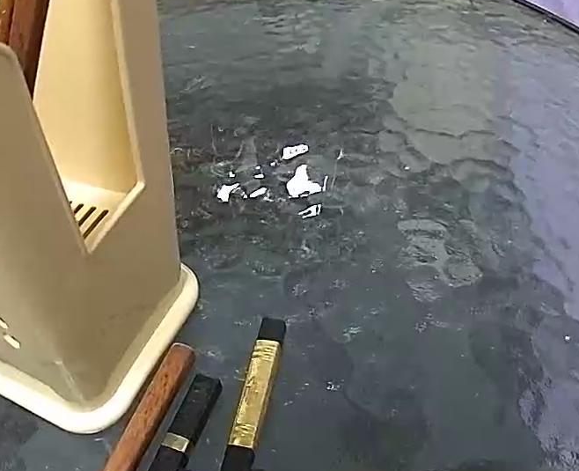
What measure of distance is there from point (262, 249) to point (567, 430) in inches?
4.54

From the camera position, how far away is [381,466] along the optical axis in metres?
0.131

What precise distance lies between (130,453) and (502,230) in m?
0.154

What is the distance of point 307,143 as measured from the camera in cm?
23.3

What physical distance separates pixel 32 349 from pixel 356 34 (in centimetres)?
28.2

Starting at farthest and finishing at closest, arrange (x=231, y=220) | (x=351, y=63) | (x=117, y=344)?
(x=351, y=63) > (x=231, y=220) > (x=117, y=344)

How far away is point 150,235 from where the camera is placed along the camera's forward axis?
0.435 ft

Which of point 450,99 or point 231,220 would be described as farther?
point 450,99

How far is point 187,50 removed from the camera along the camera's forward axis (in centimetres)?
30.6

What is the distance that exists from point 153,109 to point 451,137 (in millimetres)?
165

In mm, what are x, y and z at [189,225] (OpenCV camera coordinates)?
(-36, -4, 193)

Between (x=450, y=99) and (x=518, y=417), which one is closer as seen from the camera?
(x=518, y=417)

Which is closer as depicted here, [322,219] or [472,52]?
[322,219]

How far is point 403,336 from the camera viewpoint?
161 millimetres

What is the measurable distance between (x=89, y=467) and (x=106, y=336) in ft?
0.122

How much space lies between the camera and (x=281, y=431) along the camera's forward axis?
13.7 cm

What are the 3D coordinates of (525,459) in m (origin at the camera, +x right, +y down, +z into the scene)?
(0.068, 0.058, 0.133)

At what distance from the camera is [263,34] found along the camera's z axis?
322 millimetres

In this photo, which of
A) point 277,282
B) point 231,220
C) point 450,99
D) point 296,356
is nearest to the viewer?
point 296,356

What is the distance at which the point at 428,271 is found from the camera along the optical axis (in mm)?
181

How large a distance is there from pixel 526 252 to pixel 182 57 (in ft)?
0.694

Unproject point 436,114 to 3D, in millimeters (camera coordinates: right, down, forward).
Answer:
(72, -61, 257)

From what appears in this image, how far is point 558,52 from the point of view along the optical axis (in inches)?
13.36
